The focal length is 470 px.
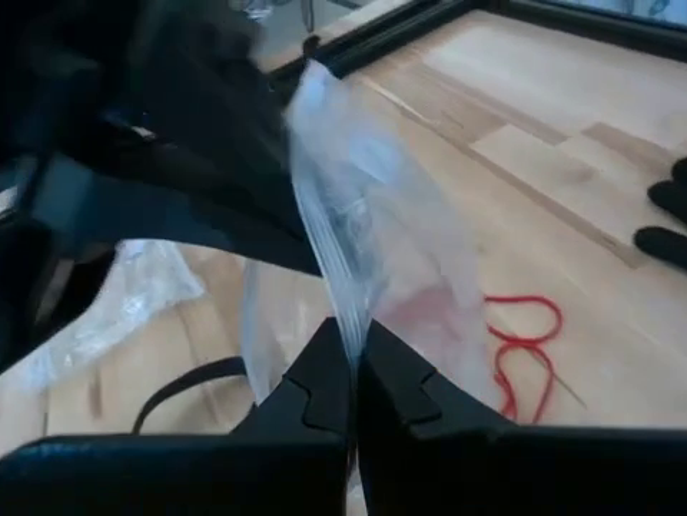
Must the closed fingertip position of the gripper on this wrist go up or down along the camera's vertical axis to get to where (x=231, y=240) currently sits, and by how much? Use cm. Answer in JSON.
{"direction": "up", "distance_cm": 2.3}

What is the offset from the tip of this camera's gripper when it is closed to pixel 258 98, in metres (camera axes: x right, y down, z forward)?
(-0.024, -0.063, 0.019)

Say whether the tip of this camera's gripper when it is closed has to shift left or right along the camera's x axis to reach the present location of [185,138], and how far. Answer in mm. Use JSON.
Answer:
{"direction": "left", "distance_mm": 38}

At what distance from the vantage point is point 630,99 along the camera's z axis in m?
0.399

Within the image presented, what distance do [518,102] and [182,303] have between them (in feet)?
1.146

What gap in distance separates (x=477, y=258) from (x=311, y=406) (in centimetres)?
28.0

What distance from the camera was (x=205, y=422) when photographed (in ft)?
0.955

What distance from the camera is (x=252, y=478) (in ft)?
0.111

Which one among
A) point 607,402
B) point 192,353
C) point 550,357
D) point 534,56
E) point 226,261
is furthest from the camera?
point 534,56

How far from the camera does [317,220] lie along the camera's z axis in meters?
0.115

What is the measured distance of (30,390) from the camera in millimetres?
349

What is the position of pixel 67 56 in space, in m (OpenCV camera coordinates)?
(-0.064, -0.047, 0.102)

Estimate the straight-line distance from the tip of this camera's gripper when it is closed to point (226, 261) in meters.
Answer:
0.301

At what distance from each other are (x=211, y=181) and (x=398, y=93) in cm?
43.0

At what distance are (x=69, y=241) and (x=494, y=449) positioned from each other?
115 mm

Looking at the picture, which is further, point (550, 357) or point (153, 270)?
point (153, 270)

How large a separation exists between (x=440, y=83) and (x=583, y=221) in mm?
245

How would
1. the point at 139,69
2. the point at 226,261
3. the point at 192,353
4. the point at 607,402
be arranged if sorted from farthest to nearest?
the point at 226,261 > the point at 192,353 > the point at 607,402 > the point at 139,69

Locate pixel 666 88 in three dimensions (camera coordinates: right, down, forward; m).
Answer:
(0.258, -0.136, 0.397)

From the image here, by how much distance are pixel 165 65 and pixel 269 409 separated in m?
0.077

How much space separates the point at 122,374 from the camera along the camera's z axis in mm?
337

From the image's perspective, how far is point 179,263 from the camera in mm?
407

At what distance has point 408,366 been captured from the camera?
0.253 ft

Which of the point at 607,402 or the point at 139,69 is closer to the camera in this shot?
the point at 139,69

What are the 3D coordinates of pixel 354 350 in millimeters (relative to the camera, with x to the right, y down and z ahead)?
(2, 17, 84)

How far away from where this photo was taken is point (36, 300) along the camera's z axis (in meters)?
0.129

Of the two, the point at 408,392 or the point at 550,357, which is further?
the point at 550,357
